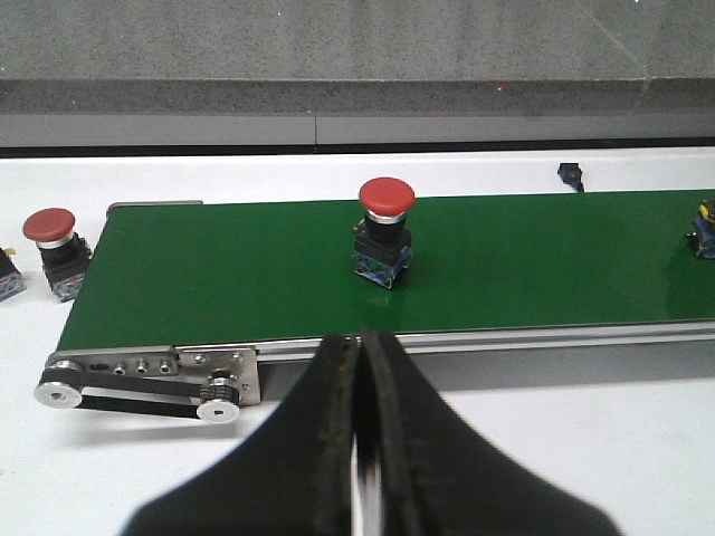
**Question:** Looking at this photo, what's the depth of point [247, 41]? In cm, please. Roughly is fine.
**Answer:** Its depth is about 66 cm.

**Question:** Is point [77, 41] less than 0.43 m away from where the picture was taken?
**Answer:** No.

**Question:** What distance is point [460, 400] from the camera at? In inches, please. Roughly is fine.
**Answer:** The depth is 16 in.

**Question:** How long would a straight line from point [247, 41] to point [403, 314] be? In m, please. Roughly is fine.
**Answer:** Somewhere around 0.43 m.

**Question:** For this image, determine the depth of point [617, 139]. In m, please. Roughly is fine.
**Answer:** About 0.68 m from the camera.

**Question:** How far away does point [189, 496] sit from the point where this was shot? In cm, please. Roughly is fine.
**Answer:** Estimated at 6 cm.

